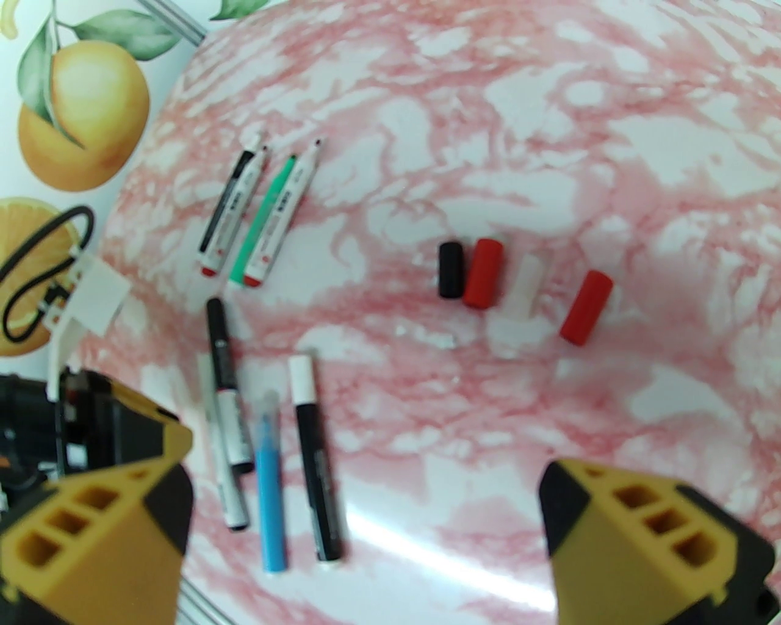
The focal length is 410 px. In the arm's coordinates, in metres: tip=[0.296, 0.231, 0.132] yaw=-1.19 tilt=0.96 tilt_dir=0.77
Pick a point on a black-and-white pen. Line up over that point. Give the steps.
Black-and-white pen: at (302, 372)
Going straight down, the gripper lands at: (488, 466)
Error right in the picture ≈ -0.112 m
Error up in the picture ≈ 0.062 m
Picture right, in the arm's axes = (cos(yaw), sin(yaw)) = (cos(-1.19), sin(-1.19)) = (0.372, -0.928)
Picture up, in the arm's axes = (-sin(yaw), cos(yaw)) = (0.928, 0.372)
Move = error right · picture right + error up · picture up = -0.112 · (0.372, -0.928) + 0.062 · (0.928, 0.372) = (0.016, 0.127) m
New position = tip + move = (0.296, 0.231) + (0.016, 0.127) = (0.312, 0.358) m
Distance to move = √(0.016² + 0.127²) = 0.128 m
Already lined up (within 0.02 m)? 0.128 ≥ 0.02, so no
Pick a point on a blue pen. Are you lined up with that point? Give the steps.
Blue pen: at (266, 428)
Going straight down, the gripper lands at: (488, 466)
Error right in the picture ≈ -0.146 m
Error up in the picture ≈ 0.026 m
Picture right, in the arm's axes = (cos(yaw), sin(yaw)) = (cos(-1.19), sin(-1.19)) = (0.372, -0.928)
Picture up, in the arm's axes = (-sin(yaw), cos(yaw)) = (0.928, 0.372)
Move = error right · picture right + error up · picture up = -0.146 · (0.372, -0.928) + 0.026 · (0.928, 0.372) = (-0.030, 0.145) m
New position = tip + move = (0.296, 0.231) + (-0.030, 0.145) = (0.266, 0.376) m
Distance to move = √((-0.030)² + 0.145²) = 0.148 m
Lined up (within 0.02 m)? 0.148 ≥ 0.02, so no
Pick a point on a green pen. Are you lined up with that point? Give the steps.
Green pen: at (237, 274)
Going straight down, the gripper lands at: (488, 466)
Error right in the picture ≈ -0.177 m
Error up in the picture ≈ 0.144 m
Picture right, in the arm's axes = (cos(yaw), sin(yaw)) = (cos(-1.19), sin(-1.19)) = (0.372, -0.928)
Picture up, in the arm's axes = (-sin(yaw), cos(yaw)) = (0.928, 0.372)
Move = error right · picture right + error up · picture up = -0.177 · (0.372, -0.928) + 0.144 · (0.928, 0.372) = (0.068, 0.218) m
New position = tip + move = (0.296, 0.231) + (0.068, 0.218) = (0.364, 0.449) m
Distance to move = √(0.068² + 0.218²) = 0.228 m
Lined up (within 0.02 m)? 0.228 ≥ 0.02, so no
